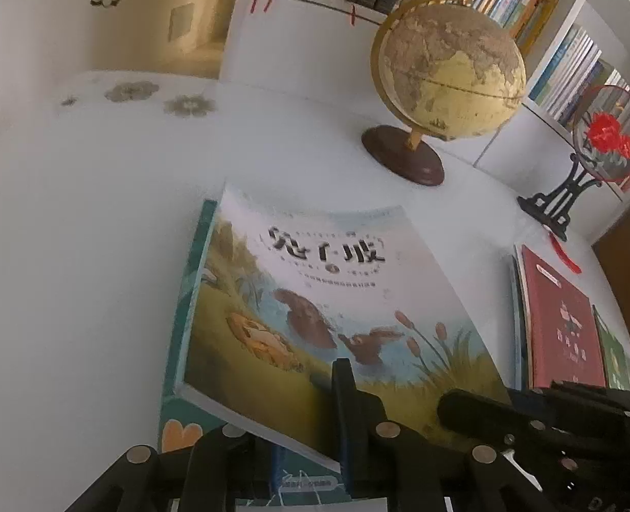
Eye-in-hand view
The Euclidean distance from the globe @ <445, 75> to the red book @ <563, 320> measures 317 mm.
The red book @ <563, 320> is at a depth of 293 mm.
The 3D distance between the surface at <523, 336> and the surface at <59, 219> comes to 462 mm.
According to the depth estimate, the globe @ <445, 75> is 277 mm from the camera.
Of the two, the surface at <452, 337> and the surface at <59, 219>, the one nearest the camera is the surface at <452, 337>.
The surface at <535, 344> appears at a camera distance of 249 mm.
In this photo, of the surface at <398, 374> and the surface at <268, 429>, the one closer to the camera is the surface at <268, 429>.
